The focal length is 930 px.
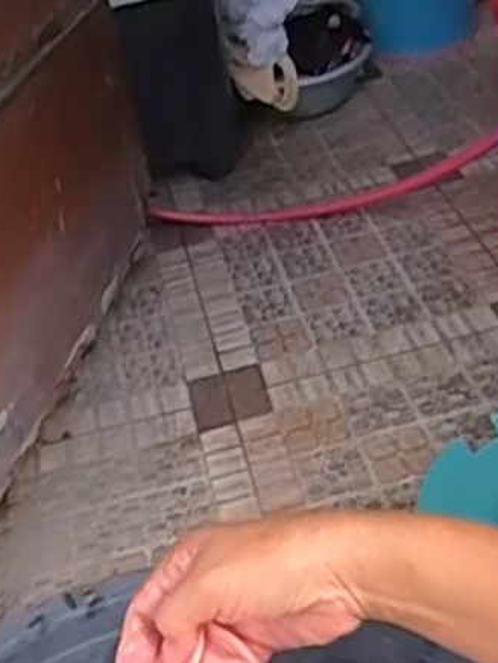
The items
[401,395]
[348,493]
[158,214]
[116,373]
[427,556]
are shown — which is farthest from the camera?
[158,214]

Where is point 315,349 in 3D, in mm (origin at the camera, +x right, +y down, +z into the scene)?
(87, 24, 1215)

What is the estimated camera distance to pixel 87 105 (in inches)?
48.78

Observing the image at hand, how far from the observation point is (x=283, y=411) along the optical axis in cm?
111.3

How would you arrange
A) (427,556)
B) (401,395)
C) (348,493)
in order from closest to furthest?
1. (427,556)
2. (348,493)
3. (401,395)

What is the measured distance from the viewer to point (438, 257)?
136.4 centimetres

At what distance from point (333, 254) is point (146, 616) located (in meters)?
1.03

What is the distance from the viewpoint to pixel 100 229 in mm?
1282

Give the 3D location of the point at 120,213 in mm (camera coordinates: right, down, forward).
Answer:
(-189, -175, 1375)

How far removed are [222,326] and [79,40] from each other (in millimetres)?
422

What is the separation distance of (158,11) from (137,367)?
63.0cm

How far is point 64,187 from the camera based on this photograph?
3.832 ft

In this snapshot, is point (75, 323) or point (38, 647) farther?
point (75, 323)

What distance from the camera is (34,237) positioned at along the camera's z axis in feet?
3.60

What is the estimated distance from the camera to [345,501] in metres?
0.99

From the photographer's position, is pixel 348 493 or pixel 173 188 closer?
pixel 348 493

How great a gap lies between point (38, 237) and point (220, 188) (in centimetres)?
61.6

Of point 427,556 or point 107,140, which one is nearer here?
point 427,556

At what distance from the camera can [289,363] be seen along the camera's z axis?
3.923 ft

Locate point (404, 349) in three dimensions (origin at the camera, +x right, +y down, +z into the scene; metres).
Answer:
(0.199, 0.023, 1.182)

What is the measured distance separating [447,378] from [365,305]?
0.669ft

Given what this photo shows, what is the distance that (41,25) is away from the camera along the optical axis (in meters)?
1.12

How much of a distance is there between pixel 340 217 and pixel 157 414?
50.9 centimetres
